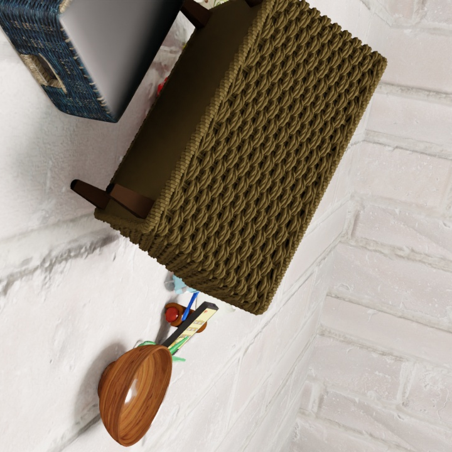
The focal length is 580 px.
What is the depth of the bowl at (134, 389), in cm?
83.3
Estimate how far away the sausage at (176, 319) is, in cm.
103.3
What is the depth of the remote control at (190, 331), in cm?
98.8
